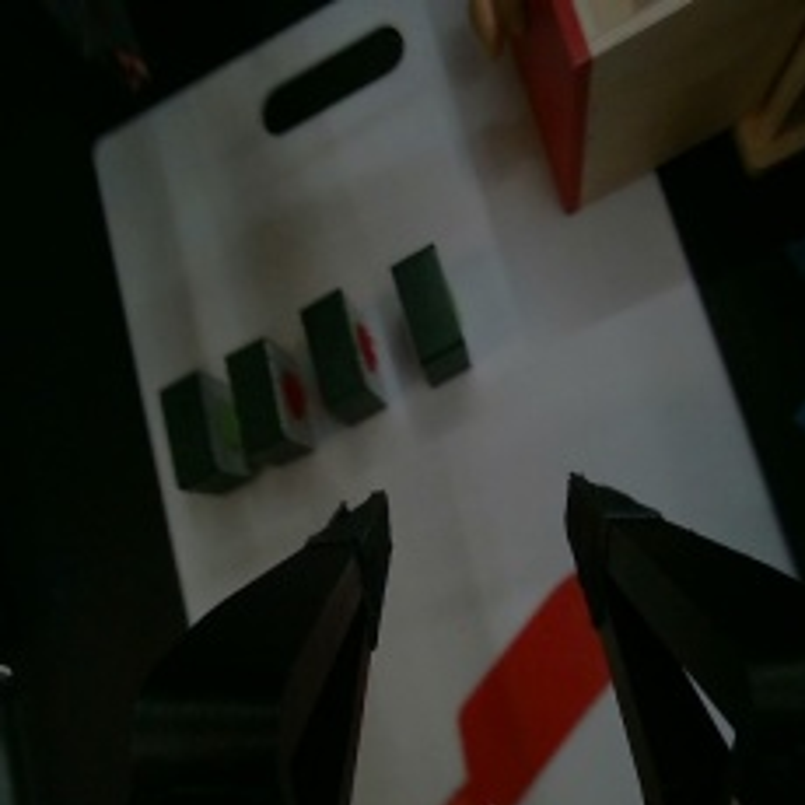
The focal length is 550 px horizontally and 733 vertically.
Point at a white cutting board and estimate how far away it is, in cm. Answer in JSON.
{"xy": [593, 351], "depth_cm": 25.9}
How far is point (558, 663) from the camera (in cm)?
24.7
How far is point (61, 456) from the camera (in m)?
0.292
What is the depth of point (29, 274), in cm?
30.7
